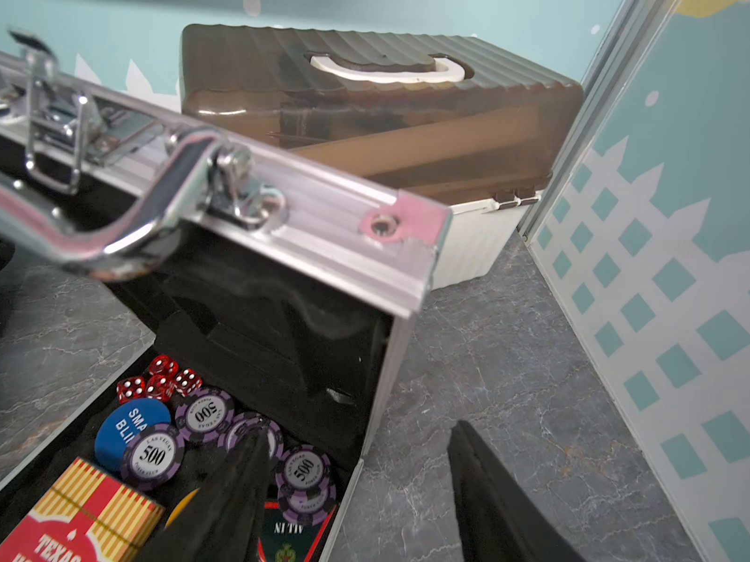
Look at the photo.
1. The gripper needs to line up with the lid at pixel (442, 118); what side-to-side move does that take?
63 millimeters to the right
2. Compute the up-down displacement of the lid at pixel (442, 118) from the gripper's pointing axis in the gripper's frame.
79 millimeters up
3. Tell me how much farther the gripper must advance to line up with the lid at pixel (442, 118).
196 millimeters
